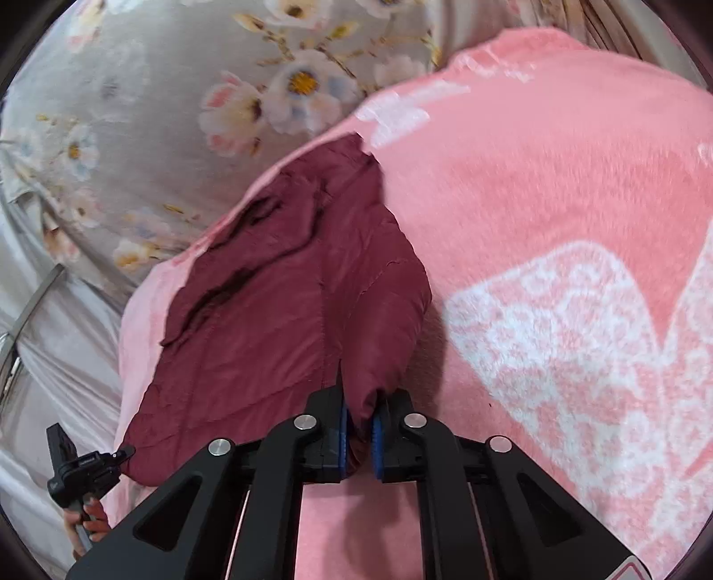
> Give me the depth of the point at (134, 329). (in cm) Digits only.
60.7
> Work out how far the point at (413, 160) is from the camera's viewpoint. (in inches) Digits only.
11.7
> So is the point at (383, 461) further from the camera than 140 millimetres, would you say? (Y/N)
N
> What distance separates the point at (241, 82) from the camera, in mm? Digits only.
421
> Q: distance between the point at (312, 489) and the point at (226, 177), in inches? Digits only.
27.6
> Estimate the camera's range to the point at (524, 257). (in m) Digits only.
0.146
